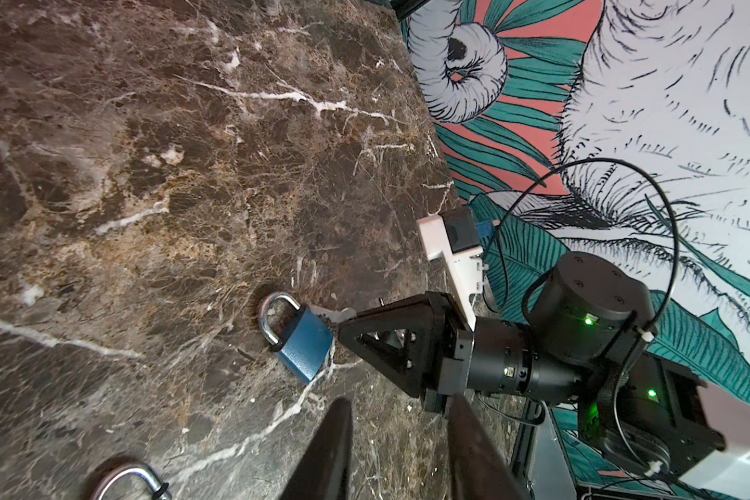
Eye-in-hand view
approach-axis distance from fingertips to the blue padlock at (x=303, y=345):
14.8 centimetres.
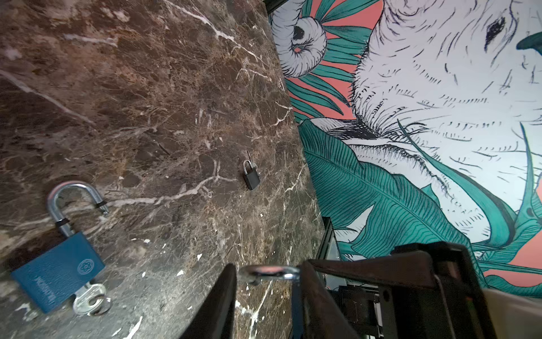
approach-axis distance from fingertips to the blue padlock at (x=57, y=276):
2.6 centimetres.
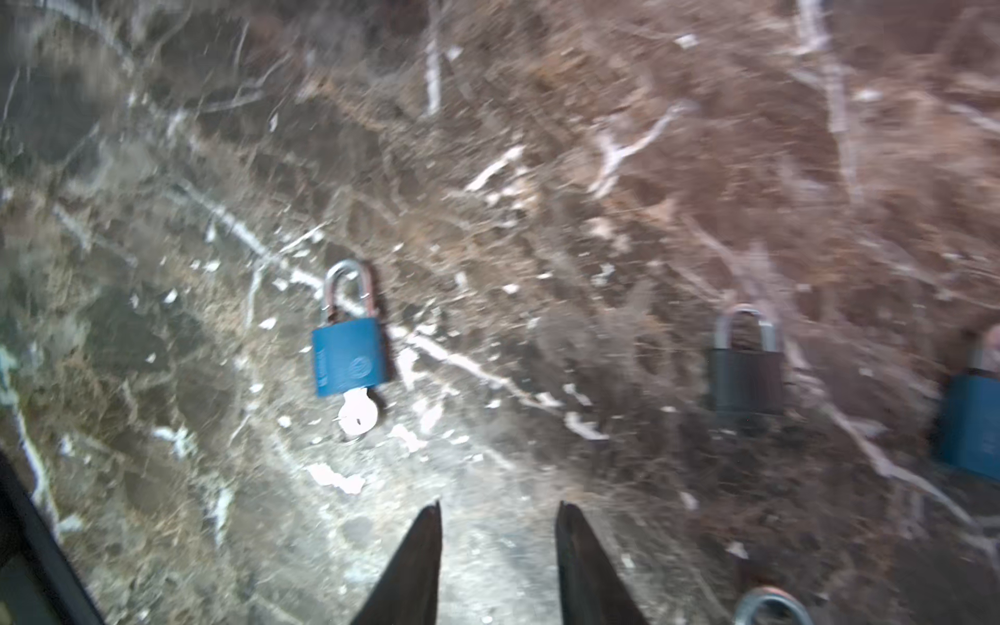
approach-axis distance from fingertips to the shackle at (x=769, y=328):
9.6 centimetres.
